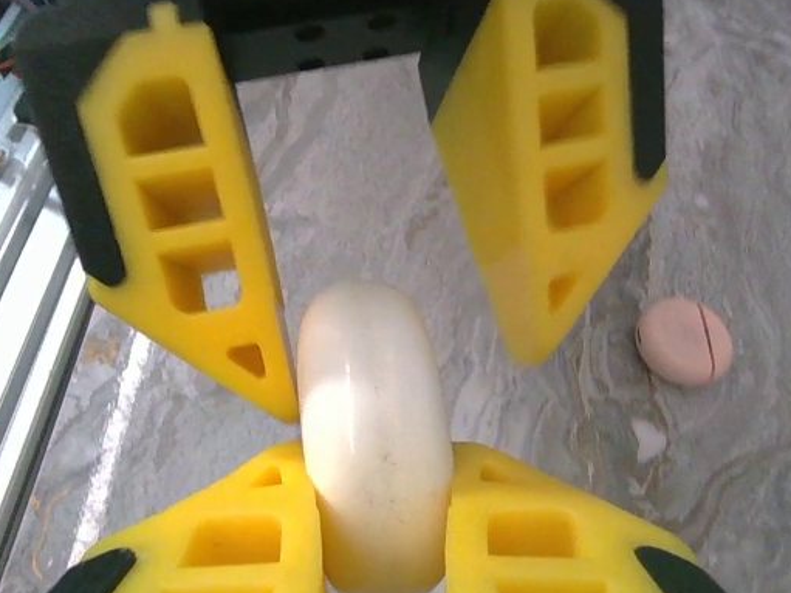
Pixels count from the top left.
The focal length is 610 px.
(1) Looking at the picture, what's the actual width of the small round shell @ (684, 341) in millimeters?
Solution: Approximately 50 mm.
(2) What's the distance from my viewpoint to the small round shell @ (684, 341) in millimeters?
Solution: The depth is 317 mm.
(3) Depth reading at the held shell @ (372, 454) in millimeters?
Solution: The camera is 72 mm from the held shell @ (372, 454).
